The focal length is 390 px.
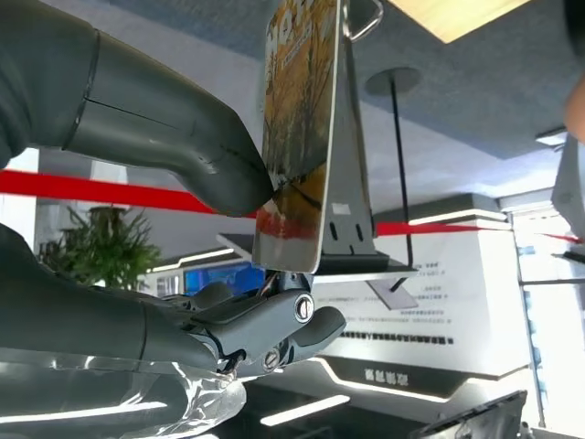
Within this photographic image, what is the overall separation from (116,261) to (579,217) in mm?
3362

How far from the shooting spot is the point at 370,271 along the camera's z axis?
1053 mm

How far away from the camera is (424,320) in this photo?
17.825 feet

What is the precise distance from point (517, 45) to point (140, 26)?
5.828ft

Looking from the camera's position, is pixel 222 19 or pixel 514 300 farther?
pixel 514 300

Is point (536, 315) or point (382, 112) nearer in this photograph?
point (382, 112)

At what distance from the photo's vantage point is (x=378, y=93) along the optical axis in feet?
7.659

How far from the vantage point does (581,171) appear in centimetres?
315.1

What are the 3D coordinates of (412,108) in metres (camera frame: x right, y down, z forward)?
(0.765, -0.712, 2.594)

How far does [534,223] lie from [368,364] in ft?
10.114

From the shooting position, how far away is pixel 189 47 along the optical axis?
5.592 feet

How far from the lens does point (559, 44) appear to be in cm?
204.9

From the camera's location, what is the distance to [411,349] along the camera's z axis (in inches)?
216.12

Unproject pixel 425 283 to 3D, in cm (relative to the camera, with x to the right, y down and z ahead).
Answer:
(180.2, 86.9, 551.0)

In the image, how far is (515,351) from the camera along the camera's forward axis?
16.992 feet

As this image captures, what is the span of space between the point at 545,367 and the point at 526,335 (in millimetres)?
470

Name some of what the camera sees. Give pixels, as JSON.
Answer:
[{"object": "card", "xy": [296, 137]}]
